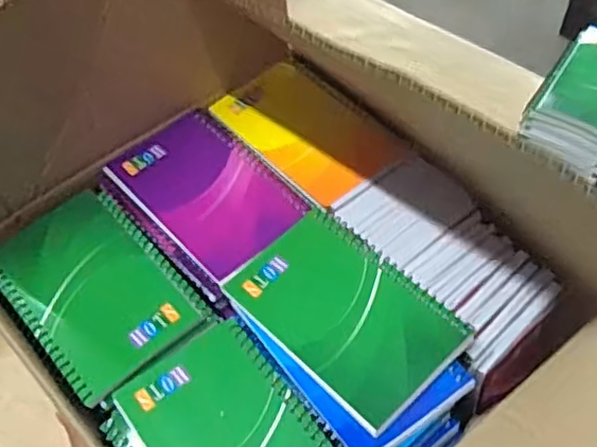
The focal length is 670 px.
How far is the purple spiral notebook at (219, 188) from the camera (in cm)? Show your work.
Endpoints: (152, 135), (262, 252)
True span ≈ 10.7 cm
Apparent span = √((262 - 152)² + (252 - 135)²) = 161 px
Depth = focal length × true span / apparent span = 670 × 10.7 / 161 = 44.5 cm
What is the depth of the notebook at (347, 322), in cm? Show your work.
Endpoints: (262, 250), (427, 386)
True span ≈ 12.5 cm
Apparent span = √((427 - 262)² + (386 - 250)²) = 214 px
Depth = focal length × true span / apparent span = 670 × 12.5 / 214 = 39.1 cm
